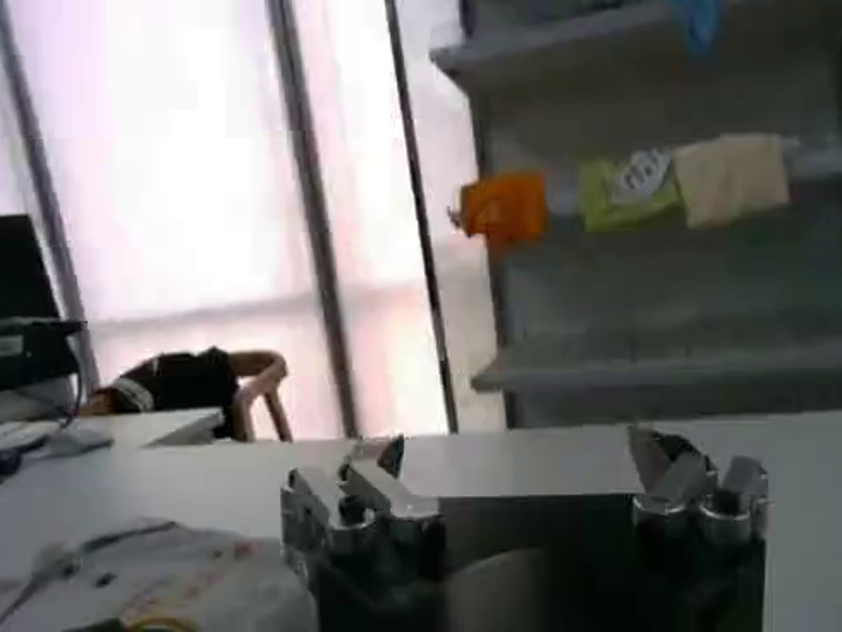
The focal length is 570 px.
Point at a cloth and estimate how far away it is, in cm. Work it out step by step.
Location: (731, 170)
Endpoints: (680, 192), (783, 165)
Apparent size = √((783 - 680)² + (192 - 165)²) = 106 px
Real size ≈ 19.2 cm
Distance from the camera = focal length × real size / apparent size = 570 × 19.2 / 106 = 103.2 cm
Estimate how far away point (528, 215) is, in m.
1.17
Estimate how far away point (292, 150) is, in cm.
195.8
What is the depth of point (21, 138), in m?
2.18
